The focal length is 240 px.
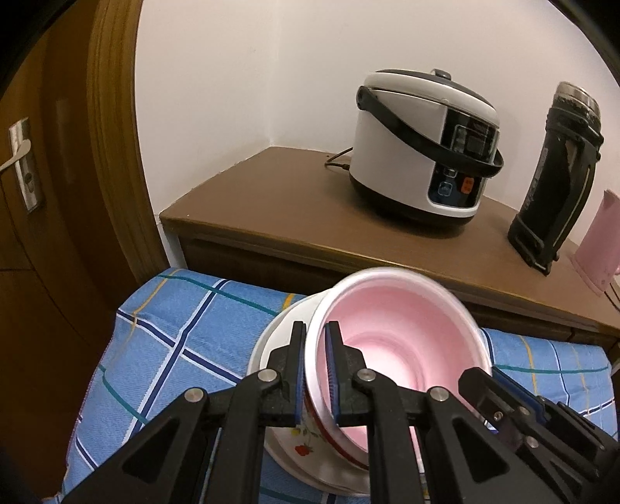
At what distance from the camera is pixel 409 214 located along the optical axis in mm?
278

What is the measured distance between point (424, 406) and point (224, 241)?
0.271m

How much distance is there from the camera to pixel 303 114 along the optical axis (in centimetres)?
50.8

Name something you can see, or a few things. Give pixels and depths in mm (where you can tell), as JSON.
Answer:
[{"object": "white rice cooker", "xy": [419, 155], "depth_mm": 224}, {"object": "black thermos", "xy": [558, 186]}, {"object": "pink kettle", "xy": [601, 248]}, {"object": "white flower-printed bowl", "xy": [306, 438], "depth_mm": 121}, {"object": "pink bowl", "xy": [399, 341], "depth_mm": 158}, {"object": "blue checked cloth", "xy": [174, 349], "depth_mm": 184}]

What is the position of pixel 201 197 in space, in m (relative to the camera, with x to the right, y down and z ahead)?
(-0.165, -0.104, 0.319)

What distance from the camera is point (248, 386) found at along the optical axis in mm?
72

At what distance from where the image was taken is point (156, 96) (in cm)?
18.9

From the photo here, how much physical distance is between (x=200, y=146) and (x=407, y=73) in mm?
317

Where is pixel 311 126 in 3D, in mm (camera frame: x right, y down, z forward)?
(-2, -352, 526)

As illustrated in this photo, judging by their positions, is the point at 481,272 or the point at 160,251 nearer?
the point at 481,272

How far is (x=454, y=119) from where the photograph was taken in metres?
0.185

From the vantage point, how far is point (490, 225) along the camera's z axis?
1.180 feet

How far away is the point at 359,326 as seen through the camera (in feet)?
0.501

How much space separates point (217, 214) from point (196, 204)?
5.0cm

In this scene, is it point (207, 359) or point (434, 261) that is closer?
point (207, 359)

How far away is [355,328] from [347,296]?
0.032m

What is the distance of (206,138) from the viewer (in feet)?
1.063

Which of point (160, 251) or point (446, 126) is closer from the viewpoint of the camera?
point (446, 126)
